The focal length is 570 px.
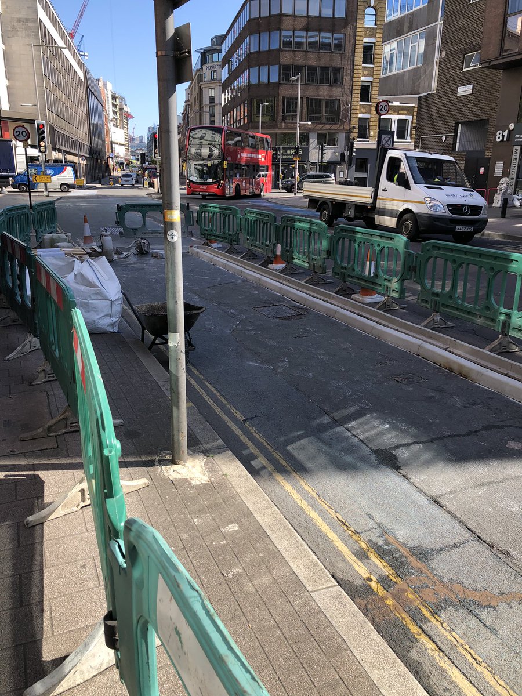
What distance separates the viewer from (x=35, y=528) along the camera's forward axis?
3.79 m

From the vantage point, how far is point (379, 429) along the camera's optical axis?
5660mm

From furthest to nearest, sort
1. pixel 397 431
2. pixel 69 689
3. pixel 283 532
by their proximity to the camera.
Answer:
pixel 397 431 → pixel 283 532 → pixel 69 689

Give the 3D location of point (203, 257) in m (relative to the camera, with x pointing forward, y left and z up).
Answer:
(15.95, 1.59, 2.53)

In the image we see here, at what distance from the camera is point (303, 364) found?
7.50m

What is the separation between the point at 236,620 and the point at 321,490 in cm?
167

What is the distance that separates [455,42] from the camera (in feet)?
120

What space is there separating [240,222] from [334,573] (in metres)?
13.1

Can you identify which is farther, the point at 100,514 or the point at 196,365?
the point at 196,365

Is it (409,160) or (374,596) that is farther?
(409,160)

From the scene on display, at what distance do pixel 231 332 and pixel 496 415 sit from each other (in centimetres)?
429

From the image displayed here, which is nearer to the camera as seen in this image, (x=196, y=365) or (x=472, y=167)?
(x=196, y=365)

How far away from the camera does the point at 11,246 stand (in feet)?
25.0

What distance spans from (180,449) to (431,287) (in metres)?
5.36

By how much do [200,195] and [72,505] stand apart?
43.7 metres

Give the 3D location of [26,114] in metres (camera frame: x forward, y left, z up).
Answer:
(66.06, 27.05, 26.92)

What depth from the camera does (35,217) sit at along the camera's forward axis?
17078 mm

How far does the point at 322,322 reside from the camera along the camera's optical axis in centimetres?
955

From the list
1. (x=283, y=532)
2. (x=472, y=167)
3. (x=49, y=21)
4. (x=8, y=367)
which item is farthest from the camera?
(x=49, y=21)

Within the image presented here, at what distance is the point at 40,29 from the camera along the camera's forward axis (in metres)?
69.9

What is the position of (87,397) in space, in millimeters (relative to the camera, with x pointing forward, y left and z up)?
(2768, 839, -237)

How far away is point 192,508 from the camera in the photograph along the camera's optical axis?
4.04 metres

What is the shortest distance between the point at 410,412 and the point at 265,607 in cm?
337
